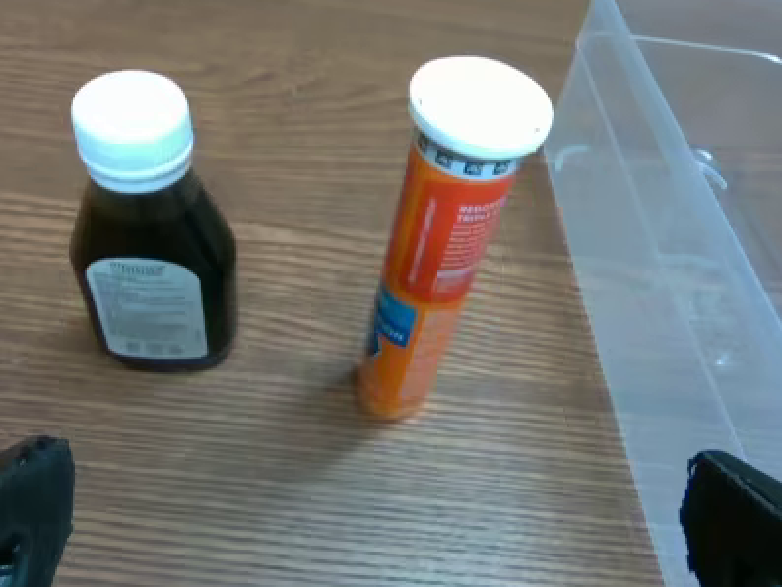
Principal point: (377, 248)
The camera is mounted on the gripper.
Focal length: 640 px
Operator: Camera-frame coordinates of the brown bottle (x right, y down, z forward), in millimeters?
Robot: (-65, -3, 186)
